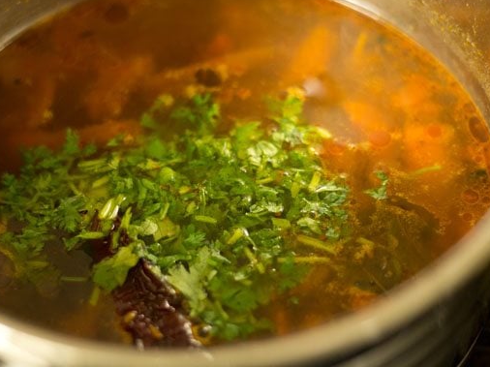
camera to the spot at pixel x=97, y=63 distance pls
34.0 cm.

Let me know the depth of the green herb garnish at x=188, y=205.
29.4 cm.

In terms of depth, which comes first from the camera: the spot at pixel x=318, y=58 or the cilantro stem at x=317, y=244?
The cilantro stem at x=317, y=244.

What's the distance from my viewpoint to the spot at pixel x=183, y=259?
28.1 cm.

Kindly provide the distance between the green herb garnish at x=188, y=205 and the cilantro stem at x=317, y=244.
3.7 cm.

How far would I have to move to get from the spot at pixel x=160, y=142 to the spot at pixel x=318, y=58 in a straight line?
6.2 cm.

I want to know how far the spot at pixel x=97, y=63 is from the spot at pixel x=183, y=259.
8.8 cm.

How far off is the spot at pixel x=160, y=142 from whoever took this picture?
31.1 cm.

